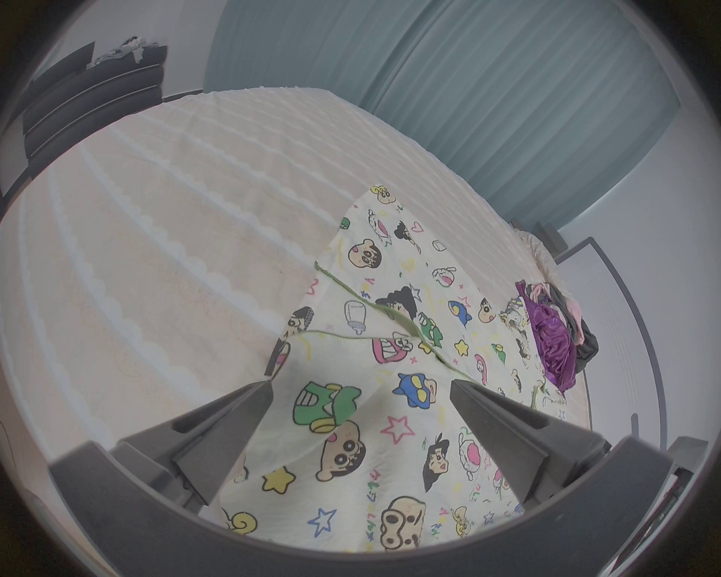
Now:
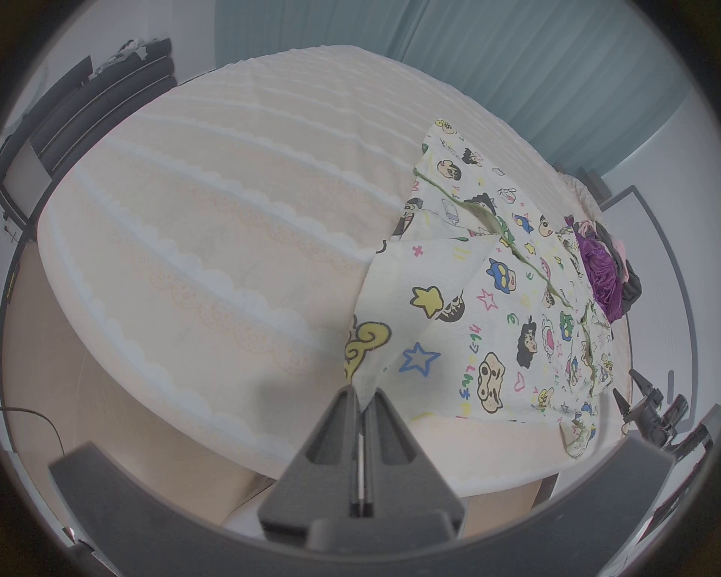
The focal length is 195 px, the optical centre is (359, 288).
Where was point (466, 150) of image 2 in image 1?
[400, 224]
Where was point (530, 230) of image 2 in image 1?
[467, 319]
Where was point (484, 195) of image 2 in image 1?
[405, 290]
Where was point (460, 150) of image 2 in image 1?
[392, 224]
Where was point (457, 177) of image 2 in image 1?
[376, 263]
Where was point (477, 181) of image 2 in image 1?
[401, 269]
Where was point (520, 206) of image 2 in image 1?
[458, 289]
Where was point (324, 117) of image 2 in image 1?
[227, 185]
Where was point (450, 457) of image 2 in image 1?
out of view
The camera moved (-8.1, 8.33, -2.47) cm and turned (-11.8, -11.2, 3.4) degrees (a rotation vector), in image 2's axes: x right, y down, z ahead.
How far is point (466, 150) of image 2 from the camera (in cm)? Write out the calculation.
Match in image 1: (400, 224)
Lens distortion: too large to triangulate
Depth ≈ 27.8 cm
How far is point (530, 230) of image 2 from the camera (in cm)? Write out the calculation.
Match in image 1: (467, 319)
Lens distortion: too large to triangulate
Depth ≈ 25.9 cm
